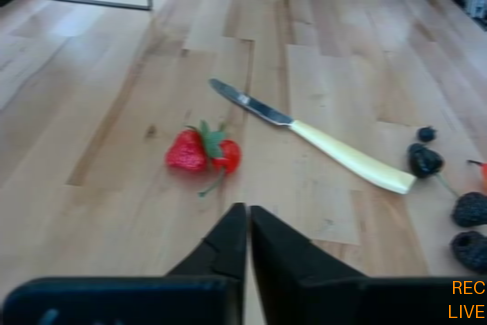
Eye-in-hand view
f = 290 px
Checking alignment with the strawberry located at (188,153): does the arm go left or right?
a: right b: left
b
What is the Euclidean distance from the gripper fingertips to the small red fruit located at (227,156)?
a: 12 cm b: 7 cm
a
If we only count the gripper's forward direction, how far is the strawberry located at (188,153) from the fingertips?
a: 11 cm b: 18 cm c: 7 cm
a
